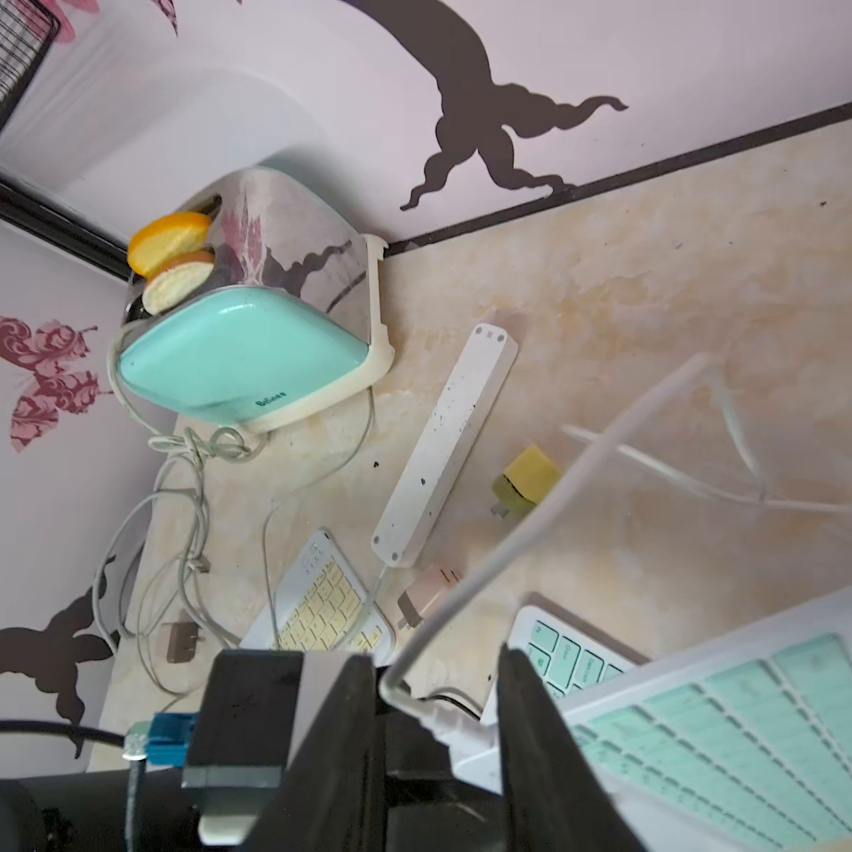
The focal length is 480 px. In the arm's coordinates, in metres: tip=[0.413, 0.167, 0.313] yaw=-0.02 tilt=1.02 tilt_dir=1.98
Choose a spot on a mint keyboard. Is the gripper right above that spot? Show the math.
Mint keyboard: at (816, 743)
Spot straight below the gripper: (677, 655)
Gap right in the image ≈ 0.062 m
Gap up in the image ≈ -0.024 m
Image right, in the arm's axes = (cos(yaw), sin(yaw)) = (cos(-0.02), sin(-0.02)) = (1.000, -0.020)
Image up, in the arm's axes = (-sin(yaw), cos(yaw)) = (0.020, 1.000)
Move = gap right × image right + gap up × image up = 0.062 × (1.000, -0.020) + (-0.024) × (0.020, 1.000) = (0.062, -0.025) m
Target = tip + move = (0.413, 0.167) + (0.062, -0.025) = (0.475, 0.142) m
Distance to move = √(0.062² + (-0.025)²) = 0.067 m
Lined up (within 0.02 m)? 0.067 ≥ 0.02, so no
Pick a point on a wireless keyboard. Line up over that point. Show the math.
Wireless keyboard: at (319, 596)
Spot straight below the gripper: (677, 655)
Gap right in the image ≈ -0.335 m
Gap up in the image ≈ 0.044 m
Image right, in the arm's axes = (cos(yaw), sin(yaw)) = (cos(-0.02), sin(-0.02)) = (1.000, -0.020)
Image up, in the arm's axes = (-sin(yaw), cos(yaw)) = (0.020, 1.000)
Move = gap right × image right + gap up × image up = -0.335 × (1.000, -0.020) + 0.044 × (0.020, 1.000) = (-0.334, 0.051) m
Target = tip + move = (0.413, 0.167) + (-0.334, 0.051) = (0.079, 0.218) m
Distance to move = √((-0.334)² + 0.051²) = 0.338 m
Lined up before the move (within 0.02 m)? 0.338 ≥ 0.02, so no
